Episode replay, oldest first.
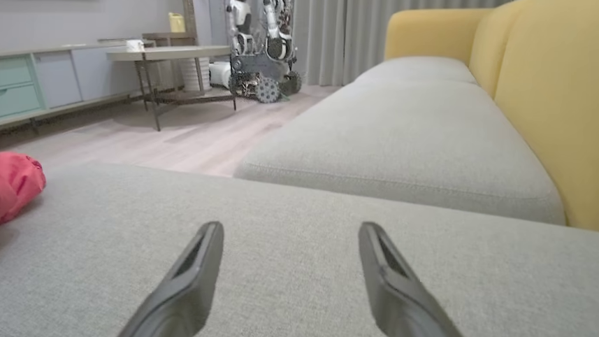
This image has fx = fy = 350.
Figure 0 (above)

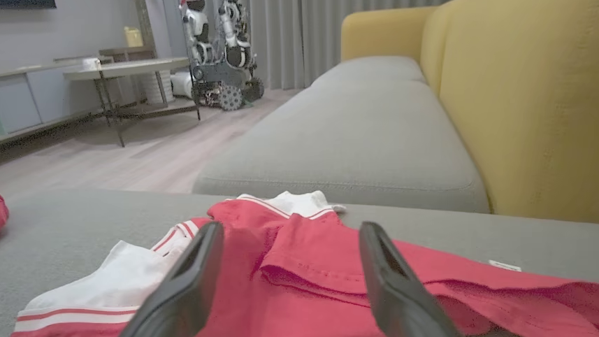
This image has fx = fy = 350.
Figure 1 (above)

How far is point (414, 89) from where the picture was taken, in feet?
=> About 4.4 feet
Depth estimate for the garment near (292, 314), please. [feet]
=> About 0.8 feet
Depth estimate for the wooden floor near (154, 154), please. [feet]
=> About 6.4 feet
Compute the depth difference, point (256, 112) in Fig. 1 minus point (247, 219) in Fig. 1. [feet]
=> About 7.9 feet
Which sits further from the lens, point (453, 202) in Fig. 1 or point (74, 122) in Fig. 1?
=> Point (74, 122) in Fig. 1
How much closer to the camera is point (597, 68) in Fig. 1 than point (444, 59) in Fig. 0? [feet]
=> 6.4 feet
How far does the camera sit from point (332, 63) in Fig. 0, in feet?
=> About 12.1 feet
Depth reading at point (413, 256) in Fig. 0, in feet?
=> About 0.9 feet
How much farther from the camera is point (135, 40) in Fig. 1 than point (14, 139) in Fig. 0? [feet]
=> 3.1 feet
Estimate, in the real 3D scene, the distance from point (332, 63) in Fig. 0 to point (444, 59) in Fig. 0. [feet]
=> About 4.9 feet
